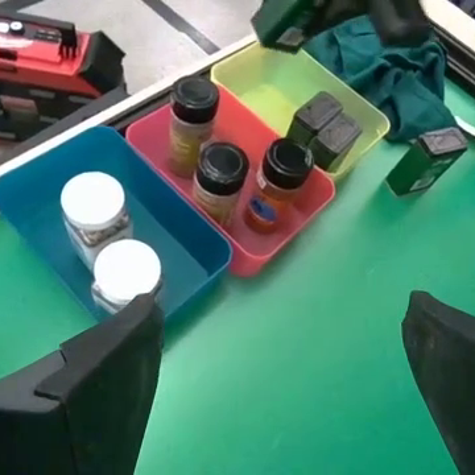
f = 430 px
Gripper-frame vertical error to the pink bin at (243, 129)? Approximately 1.0 centimeters up.
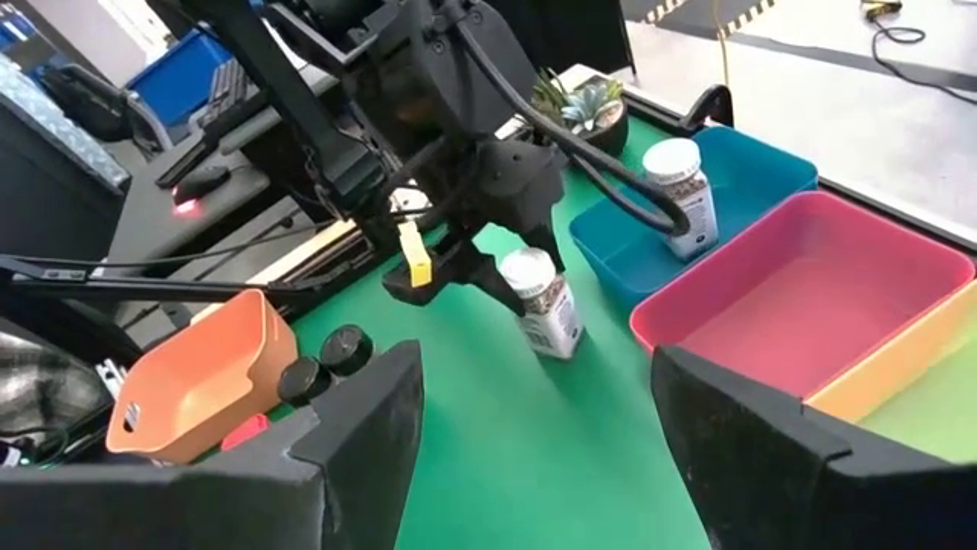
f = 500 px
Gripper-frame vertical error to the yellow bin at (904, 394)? Approximately 13.2 centimeters down.
